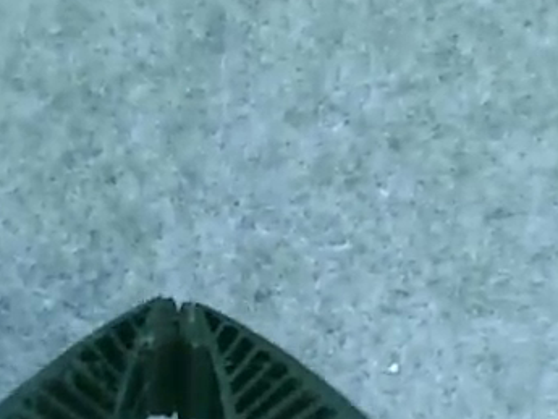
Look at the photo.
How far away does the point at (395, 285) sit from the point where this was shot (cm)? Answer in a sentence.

Measured from the camera, the point at (395, 285) is 19.5 centimetres away.

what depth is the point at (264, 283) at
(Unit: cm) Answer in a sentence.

Seen from the camera, the point at (264, 283) lies at a depth of 19.3 centimetres.

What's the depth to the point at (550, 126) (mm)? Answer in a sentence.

Seen from the camera, the point at (550, 126) lies at a depth of 201 millimetres.

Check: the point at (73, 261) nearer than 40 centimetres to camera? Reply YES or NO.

YES.

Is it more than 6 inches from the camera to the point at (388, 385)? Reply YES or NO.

YES.

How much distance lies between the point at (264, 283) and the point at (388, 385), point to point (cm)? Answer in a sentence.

Measured point to point, the point at (264, 283) and the point at (388, 385) are 4.1 centimetres apart.

